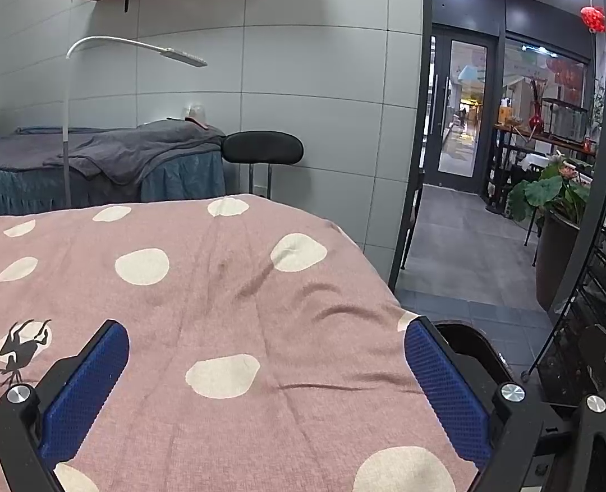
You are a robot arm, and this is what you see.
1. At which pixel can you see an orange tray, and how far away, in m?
Not visible.
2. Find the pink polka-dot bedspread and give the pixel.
(177, 297)
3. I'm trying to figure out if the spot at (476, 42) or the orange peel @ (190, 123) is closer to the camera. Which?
Orange peel not visible.
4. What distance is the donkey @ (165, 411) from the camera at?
Can't see any donkey.
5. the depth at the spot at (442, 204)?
3.654 m.
